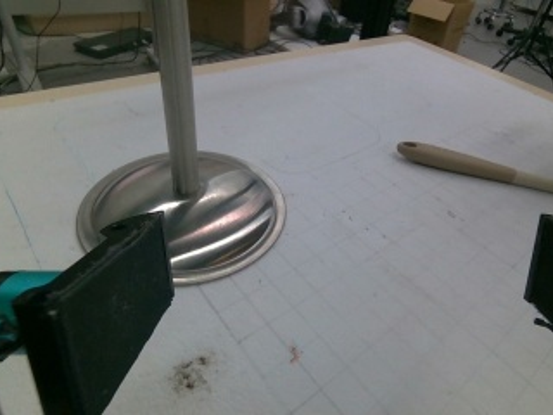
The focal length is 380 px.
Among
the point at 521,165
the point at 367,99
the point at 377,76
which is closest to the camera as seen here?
the point at 521,165

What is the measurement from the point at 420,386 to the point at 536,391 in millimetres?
69

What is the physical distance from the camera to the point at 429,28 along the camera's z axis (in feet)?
8.05

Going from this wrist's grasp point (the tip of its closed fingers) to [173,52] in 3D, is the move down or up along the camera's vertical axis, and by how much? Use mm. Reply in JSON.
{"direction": "up", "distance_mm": 94}

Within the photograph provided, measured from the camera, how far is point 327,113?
0.43m

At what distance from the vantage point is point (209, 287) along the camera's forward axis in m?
0.24

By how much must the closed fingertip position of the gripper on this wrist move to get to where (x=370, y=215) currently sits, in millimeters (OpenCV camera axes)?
(57, -1, 190)

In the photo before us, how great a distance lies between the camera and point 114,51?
6.695ft

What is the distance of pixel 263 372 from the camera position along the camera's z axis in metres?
0.20

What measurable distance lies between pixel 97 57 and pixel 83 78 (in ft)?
0.83

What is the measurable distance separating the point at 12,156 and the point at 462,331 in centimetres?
36.9

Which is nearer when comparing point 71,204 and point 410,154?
point 71,204

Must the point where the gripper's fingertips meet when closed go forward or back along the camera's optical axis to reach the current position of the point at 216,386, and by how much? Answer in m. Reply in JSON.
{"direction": "forward", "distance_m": 0.083}

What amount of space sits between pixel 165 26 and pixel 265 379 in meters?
0.20

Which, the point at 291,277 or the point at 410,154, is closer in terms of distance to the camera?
the point at 291,277

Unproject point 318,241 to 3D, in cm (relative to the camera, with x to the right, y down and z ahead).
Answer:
(3.2, 2.5, 27.7)

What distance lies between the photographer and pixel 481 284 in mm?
255

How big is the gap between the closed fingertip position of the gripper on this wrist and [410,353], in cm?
14.0

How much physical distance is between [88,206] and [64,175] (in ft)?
0.17

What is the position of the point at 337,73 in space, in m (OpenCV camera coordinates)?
(0.089, -0.192, 0.530)

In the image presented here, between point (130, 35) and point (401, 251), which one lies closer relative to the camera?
point (401, 251)

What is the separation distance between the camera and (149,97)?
0.43 meters

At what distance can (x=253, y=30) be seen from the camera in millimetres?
2216

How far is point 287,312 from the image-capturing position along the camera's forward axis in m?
0.23

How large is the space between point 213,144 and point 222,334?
200 mm

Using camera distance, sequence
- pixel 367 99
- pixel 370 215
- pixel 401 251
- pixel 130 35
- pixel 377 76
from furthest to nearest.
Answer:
1. pixel 130 35
2. pixel 377 76
3. pixel 367 99
4. pixel 370 215
5. pixel 401 251

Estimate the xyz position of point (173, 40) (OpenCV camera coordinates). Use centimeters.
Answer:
(-5.6, -9.2, 21.2)
